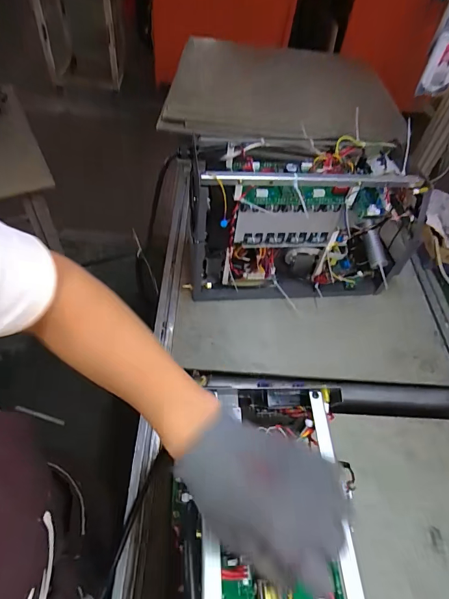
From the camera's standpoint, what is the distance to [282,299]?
84.7 centimetres

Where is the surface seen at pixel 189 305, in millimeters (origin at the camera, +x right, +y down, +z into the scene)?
(-78, 13, 805)

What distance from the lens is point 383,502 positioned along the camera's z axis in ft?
1.991

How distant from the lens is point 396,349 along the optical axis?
31.84 inches

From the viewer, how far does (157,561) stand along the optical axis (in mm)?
525

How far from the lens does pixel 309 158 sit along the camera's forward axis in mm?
721

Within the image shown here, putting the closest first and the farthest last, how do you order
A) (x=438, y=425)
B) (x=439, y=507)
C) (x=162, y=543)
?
(x=162, y=543) → (x=439, y=507) → (x=438, y=425)

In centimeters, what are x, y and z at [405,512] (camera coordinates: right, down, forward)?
(29.7, 35.1, 60.2)

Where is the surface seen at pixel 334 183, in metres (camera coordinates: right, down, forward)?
(0.198, -0.210, 0.655)

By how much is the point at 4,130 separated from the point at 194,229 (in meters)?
1.058

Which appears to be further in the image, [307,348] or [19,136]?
[19,136]

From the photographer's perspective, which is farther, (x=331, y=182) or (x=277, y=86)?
(x=277, y=86)

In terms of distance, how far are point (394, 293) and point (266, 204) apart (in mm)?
437

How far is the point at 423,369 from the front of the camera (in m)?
0.779

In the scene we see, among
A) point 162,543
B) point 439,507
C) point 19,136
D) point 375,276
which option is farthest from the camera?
point 19,136

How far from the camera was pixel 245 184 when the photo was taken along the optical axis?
2.086 feet

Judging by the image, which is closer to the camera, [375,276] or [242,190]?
[242,190]

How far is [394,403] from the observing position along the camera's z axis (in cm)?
74.7

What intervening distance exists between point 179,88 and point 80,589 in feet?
3.820

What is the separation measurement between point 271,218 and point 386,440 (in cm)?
46.5

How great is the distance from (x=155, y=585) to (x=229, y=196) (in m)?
0.611

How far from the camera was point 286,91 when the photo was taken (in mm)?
1450

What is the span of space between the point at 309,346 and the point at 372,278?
24.3cm
